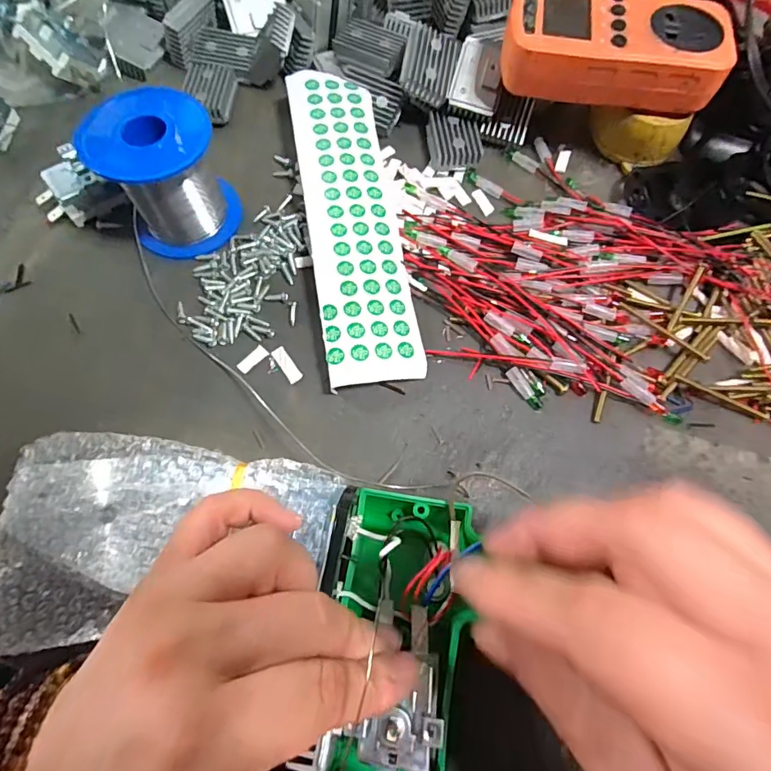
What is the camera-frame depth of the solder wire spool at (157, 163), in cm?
26.4
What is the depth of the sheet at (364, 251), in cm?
28.7
